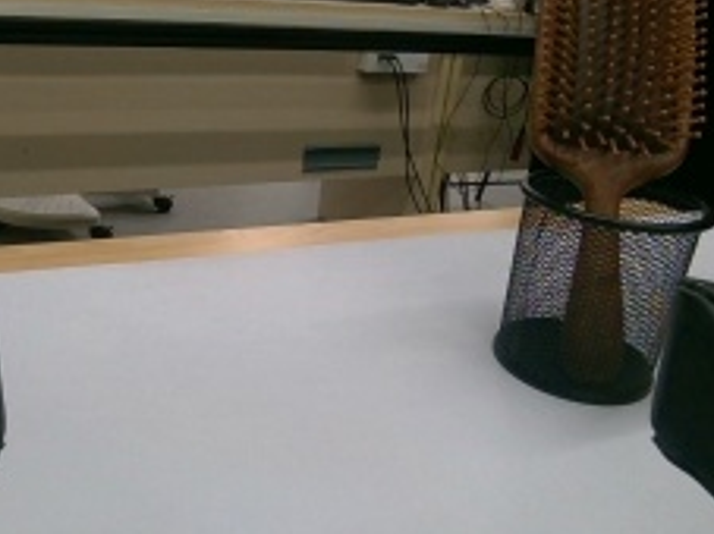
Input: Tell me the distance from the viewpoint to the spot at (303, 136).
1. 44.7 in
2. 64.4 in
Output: 2.
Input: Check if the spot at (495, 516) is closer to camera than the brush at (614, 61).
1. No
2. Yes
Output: 2.
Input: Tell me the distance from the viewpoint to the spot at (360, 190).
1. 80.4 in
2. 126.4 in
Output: 1.
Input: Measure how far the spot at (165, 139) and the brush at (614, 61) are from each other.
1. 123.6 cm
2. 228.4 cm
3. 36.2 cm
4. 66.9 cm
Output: 1.
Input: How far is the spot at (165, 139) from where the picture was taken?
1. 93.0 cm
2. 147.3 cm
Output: 2.
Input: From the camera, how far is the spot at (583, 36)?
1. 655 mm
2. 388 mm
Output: 2.
